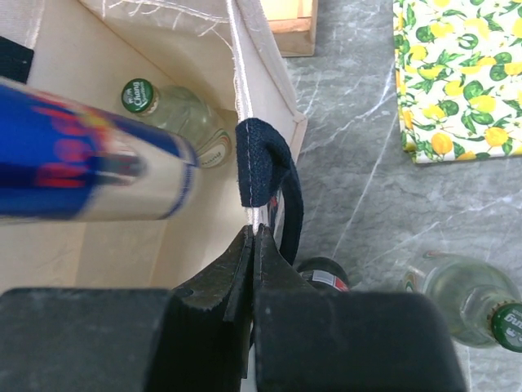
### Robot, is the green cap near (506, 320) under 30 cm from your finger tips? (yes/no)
Yes.

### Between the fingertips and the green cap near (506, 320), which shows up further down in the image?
The green cap near (506, 320).

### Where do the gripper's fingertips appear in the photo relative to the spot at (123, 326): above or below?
Above.

